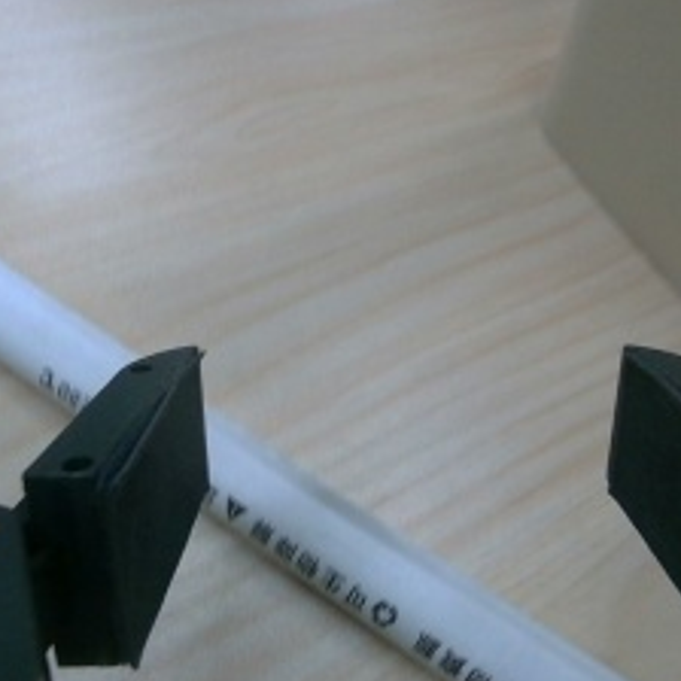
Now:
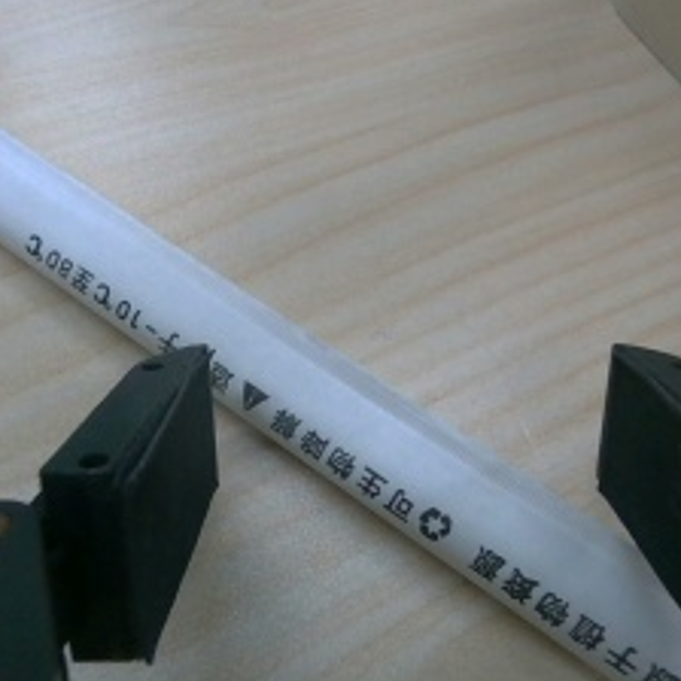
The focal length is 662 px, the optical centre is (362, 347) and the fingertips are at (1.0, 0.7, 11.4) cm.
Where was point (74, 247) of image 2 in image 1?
[80, 379]
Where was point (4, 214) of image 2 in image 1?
[16, 345]
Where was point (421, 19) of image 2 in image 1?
[374, 145]
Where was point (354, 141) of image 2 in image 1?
[316, 265]
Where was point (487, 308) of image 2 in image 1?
[430, 416]
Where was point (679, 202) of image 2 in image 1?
[595, 312]
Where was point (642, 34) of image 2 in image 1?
[566, 155]
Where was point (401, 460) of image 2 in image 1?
[355, 558]
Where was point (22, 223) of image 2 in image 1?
[33, 353]
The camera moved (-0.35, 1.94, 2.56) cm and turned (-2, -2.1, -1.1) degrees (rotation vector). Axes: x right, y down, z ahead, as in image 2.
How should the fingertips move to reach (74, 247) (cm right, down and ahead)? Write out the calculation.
Match in image 1: (80, 379)
Lens distortion: small
Corrected for the turn = (80, 379) rotated by (2, 2.1, 1.1) degrees = (108, 350)
Parallax in y = 350 - 247 = 103 px
Pixels from centre = 350 - 347 = 3 px
Depth = (focal length · move down - pixels from centre · move ahead) / parallax = (662 · 1.94 - 3 · 2.56) / 103 = (1284.28 - 7.68) / 103 = 1276.6 / 103 = 12.4 cm
Right of the camera = (x - centre x) · depth / focal length = (74 - 362) · 12.4 / 662 = -5.4 cm
Down from the camera = (y - centre y) · depth / focal length = (247 - 347) · 12.4 / 662 = -1.9 cm
Offset = (right, down, depth) - fingertips = (-5.4, -1.9, 12.4) - (1.0, 0.7, 11.4) = (-6.4, -2.6, 1.0) cm
Between the fingers? no
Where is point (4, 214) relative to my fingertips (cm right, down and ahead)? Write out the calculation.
Match in image 1: (16, 345)
Lens distortion: small
Corrected for the turn = (16, 345) rotated by (2, 2.1, 1.1) degrees = (46, 316)
Parallax in y = 316 - 214 = 102 px
Pixels from centre = 316 - 347 = -31 px
Depth = (focal length · move down - pixels from centre · move ahead) / parallax = (662 · 1.94 - (-31) · 2.56) / 102 = (1284.28 - (-79.36)) / 102 = 1363.64 / 102 = 13.4 cm
Right of the camera = (x - centre x) · depth / focal length = (4 - 362) · 13.4 / 662 = -7.2 cm
Down from the camera = (y - centre y) · depth / focal length = (214 - 347) · 13.4 / 662 = -2.7 cm
Offset = (right, down, depth) - fingertips = (-7.2, -2.7, 13.4) - (1.0, 0.7, 11.4) = (-8.2, -3.4, 2.0) cm
Between the fingers? no
